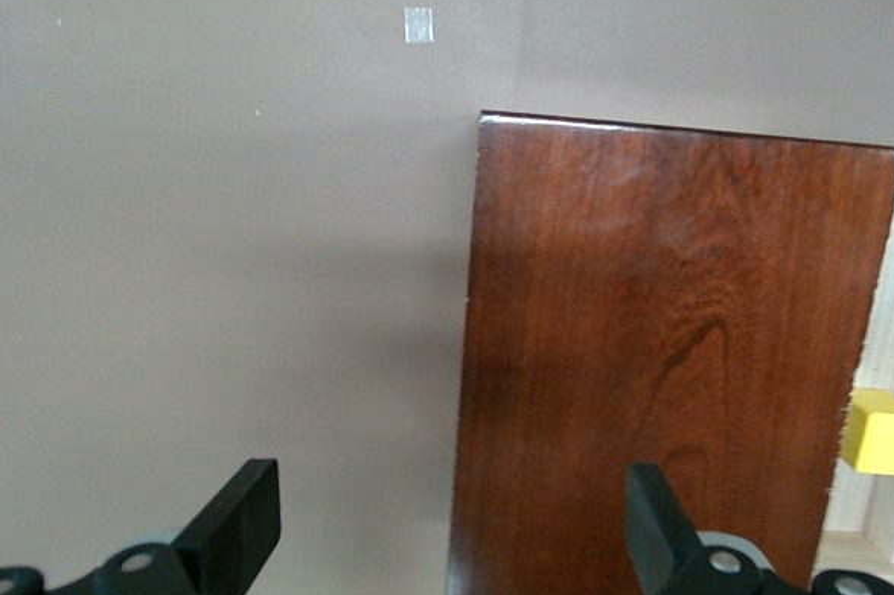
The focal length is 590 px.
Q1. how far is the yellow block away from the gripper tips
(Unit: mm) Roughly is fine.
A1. 418 millimeters.

